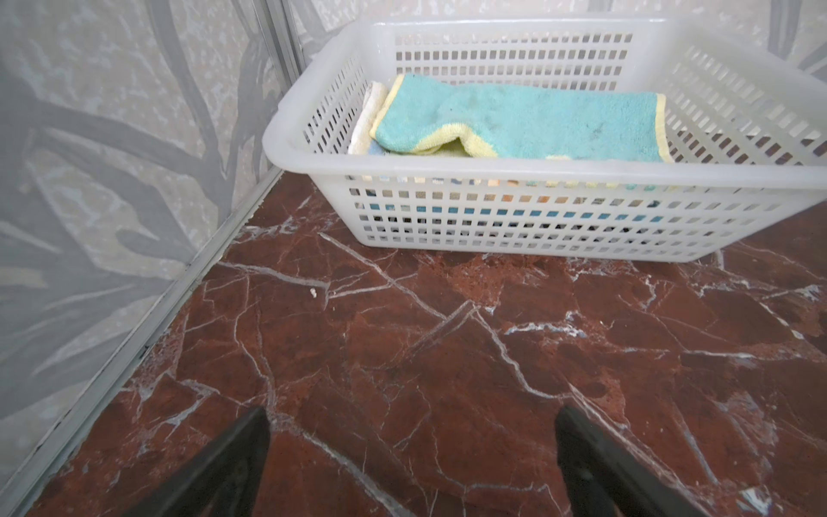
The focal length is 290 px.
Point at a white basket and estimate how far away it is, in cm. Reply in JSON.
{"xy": [745, 106], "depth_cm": 21.7}
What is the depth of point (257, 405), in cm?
18.2
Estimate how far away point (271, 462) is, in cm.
16.4
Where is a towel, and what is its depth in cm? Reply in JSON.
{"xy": [509, 121], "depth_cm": 27.6}
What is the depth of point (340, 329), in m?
0.212
